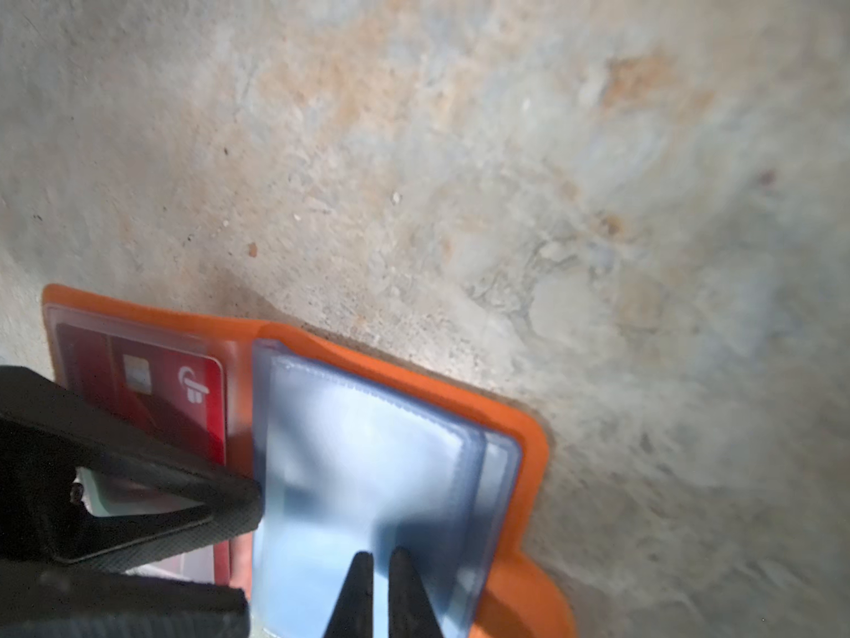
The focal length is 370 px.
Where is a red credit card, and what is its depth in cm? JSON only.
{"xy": [155, 384], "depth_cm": 10.8}
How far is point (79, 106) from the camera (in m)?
0.134
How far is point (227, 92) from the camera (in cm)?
9.6
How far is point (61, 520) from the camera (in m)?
0.109
